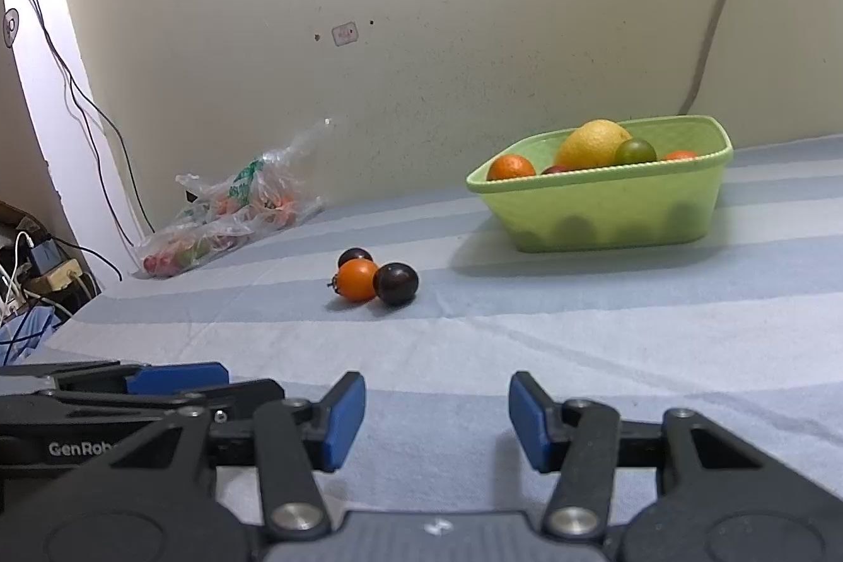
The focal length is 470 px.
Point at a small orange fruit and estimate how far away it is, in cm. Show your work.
Position in the image: (509, 166)
Edges: (489, 168), (531, 163)
Size in pixels = √((531 − 489)² + (168 − 163)²) = 42 px
Physical size ≈ 2.8 cm
Depth = focal length × physical size / size in pixels = 470 × 2.8 / 42 = 31.3 cm
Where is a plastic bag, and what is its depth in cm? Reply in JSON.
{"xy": [264, 197], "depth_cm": 59.0}
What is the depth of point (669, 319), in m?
0.196
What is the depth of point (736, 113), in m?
0.406
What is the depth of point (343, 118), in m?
0.564
